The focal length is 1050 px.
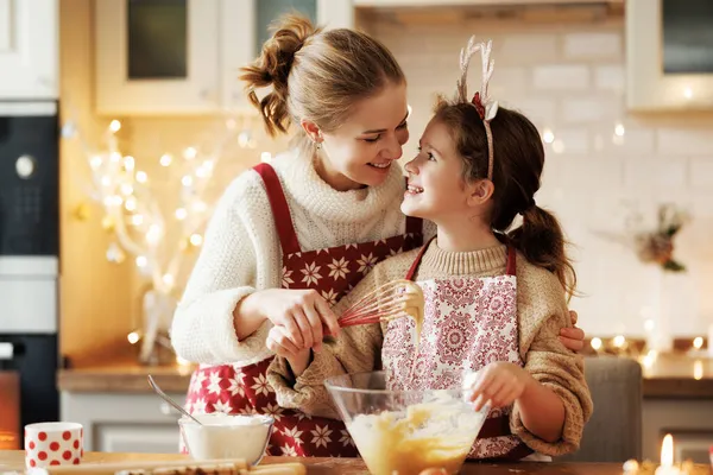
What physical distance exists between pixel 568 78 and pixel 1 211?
67.3 inches

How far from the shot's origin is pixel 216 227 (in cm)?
197

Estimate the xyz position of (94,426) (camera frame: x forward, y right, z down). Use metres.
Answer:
(2.83, -0.71, 0.51)

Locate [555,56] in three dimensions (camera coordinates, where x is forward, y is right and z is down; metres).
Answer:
(3.22, 0.61, -0.56)

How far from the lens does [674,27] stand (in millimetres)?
2900

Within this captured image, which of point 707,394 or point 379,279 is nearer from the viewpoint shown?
point 379,279

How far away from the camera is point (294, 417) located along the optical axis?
1.92m

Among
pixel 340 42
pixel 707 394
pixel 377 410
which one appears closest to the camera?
pixel 377 410

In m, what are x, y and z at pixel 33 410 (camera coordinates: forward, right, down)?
(2.84, -0.88, 0.47)

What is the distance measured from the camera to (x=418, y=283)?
1875mm

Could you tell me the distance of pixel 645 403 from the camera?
268 cm

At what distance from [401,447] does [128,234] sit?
2.09 m

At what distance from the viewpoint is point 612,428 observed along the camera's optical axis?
6.57 feet

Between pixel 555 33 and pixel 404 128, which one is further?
pixel 555 33

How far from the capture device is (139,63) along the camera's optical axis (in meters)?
3.08

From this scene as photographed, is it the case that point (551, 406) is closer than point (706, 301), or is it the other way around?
point (551, 406)

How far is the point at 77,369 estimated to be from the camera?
286 cm

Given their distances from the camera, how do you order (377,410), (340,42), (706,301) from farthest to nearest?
1. (706,301)
2. (340,42)
3. (377,410)

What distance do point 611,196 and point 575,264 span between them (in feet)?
0.77

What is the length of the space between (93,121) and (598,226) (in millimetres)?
1552

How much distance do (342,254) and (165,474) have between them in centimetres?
75

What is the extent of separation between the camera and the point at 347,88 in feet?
5.98

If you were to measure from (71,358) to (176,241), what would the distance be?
0.60m
